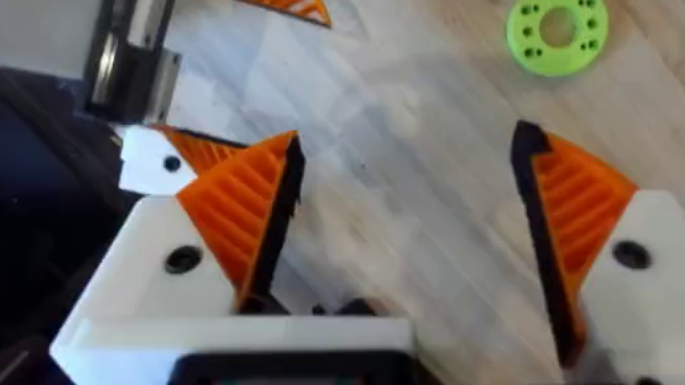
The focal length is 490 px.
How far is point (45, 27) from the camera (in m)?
0.243
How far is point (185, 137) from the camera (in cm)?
30.0
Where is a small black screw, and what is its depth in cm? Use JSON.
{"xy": [183, 259], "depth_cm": 15.3}
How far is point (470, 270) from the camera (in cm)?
49.6
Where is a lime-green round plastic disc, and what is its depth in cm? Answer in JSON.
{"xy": [543, 59], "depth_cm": 44.8}
